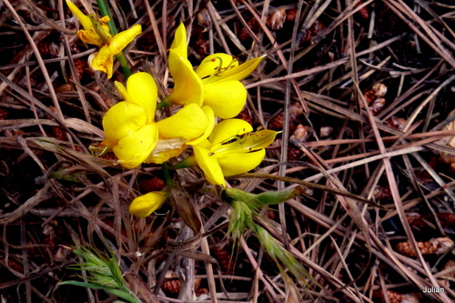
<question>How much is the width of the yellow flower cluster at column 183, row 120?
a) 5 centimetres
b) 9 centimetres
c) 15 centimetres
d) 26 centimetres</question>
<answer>a)</answer>
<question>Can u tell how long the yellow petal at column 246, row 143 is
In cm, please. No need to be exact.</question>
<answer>2 centimetres</answer>
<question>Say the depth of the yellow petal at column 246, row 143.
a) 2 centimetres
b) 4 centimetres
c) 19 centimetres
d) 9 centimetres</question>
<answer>c)</answer>
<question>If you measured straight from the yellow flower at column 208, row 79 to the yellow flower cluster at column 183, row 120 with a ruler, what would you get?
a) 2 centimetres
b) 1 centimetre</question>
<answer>a)</answer>
